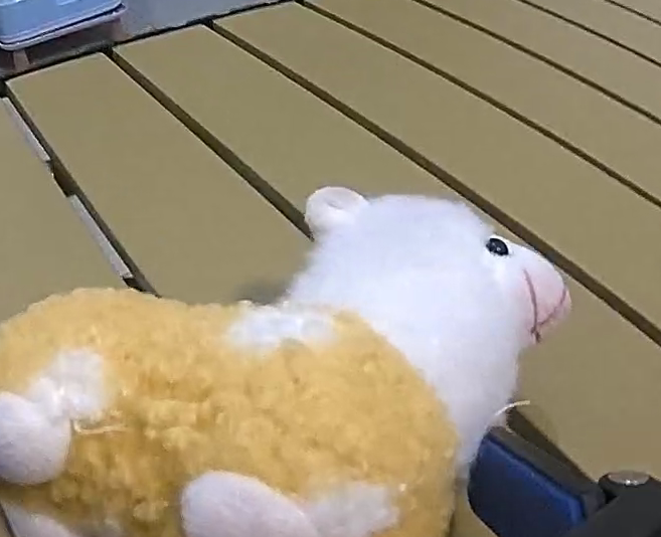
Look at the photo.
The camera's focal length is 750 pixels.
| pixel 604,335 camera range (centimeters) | 20.7 |
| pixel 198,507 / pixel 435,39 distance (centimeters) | 31.1 |
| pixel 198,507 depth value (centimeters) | 10.7 |
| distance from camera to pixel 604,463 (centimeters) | 17.3 |
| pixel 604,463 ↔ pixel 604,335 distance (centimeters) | 4.6 |
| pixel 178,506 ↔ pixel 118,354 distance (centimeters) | 2.7 |
